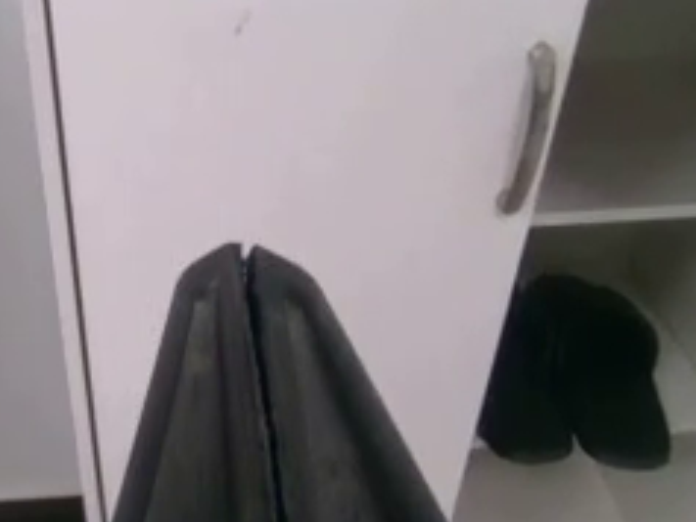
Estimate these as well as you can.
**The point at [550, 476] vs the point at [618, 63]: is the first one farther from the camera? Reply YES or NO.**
YES

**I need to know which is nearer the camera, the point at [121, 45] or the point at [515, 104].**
the point at [121, 45]

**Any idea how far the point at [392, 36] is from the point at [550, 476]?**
~18.8 inches

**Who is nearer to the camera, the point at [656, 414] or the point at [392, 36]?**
the point at [392, 36]

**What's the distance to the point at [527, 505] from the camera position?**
~28.3 inches

